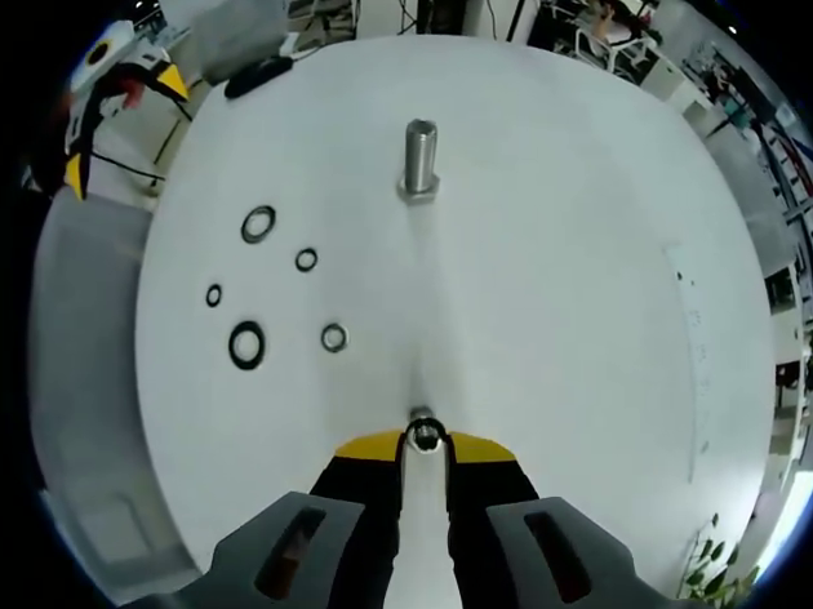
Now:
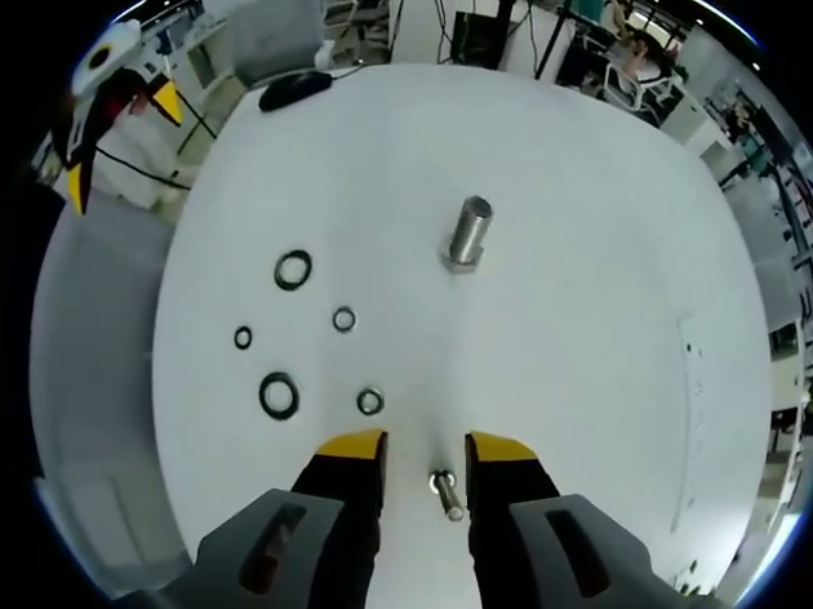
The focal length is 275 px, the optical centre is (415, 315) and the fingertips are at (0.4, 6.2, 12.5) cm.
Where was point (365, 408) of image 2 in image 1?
[329, 344]
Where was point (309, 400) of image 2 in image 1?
[275, 345]
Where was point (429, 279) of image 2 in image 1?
[387, 213]
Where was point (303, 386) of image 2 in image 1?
[270, 331]
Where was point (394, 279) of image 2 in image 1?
[353, 217]
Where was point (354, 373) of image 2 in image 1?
[317, 310]
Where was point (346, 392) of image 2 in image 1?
[310, 331]
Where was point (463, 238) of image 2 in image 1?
[414, 163]
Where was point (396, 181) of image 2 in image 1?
[354, 134]
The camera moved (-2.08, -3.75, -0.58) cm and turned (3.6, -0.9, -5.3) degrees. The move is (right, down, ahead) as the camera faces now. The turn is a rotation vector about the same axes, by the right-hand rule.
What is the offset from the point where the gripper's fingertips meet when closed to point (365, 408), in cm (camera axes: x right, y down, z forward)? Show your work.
In image 1: (329, 344)
Lens distortion: too large to triangulate
Depth ≈ 17.6 cm
Right of the camera ≈ -3.4 cm
Down from the camera ≈ 6.3 cm
From the fingertips = (right, down, depth) − fingertips = (-3.4, 6.3, 17.6) − (0.4, 6.2, 12.5) = (-3.8, 0.1, 5.1) cm
Between the fingers? no
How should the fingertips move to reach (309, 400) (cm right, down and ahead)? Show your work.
In image 1: (275, 345)
Lens distortion: too large to triangulate
Depth ≈ 17.6 cm
Right of the camera ≈ -7.5 cm
Down from the camera ≈ 6.0 cm
From the fingertips = (right, down, depth) − fingertips = (-7.5, 6.0, 17.6) − (0.4, 6.2, 12.5) = (-7.9, -0.2, 5.1) cm
Between the fingers? no
